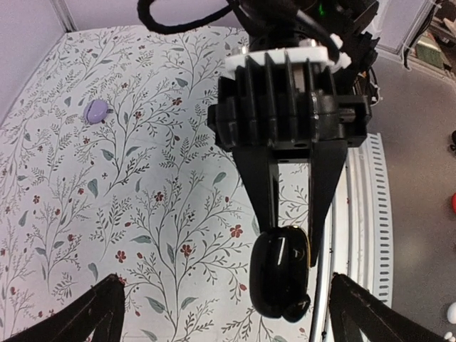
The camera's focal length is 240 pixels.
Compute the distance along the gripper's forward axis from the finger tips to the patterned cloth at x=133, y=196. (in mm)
231 millimeters
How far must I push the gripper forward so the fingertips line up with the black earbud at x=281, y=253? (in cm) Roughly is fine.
3 centimeters
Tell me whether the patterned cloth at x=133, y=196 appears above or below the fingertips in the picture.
above
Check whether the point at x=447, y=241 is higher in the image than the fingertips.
yes
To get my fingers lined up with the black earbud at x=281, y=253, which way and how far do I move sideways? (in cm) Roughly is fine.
right by 3 centimeters
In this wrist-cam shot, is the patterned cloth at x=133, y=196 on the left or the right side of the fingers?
left
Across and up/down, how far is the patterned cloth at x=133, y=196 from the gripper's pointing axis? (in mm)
left by 140 millimeters and down by 100 millimeters
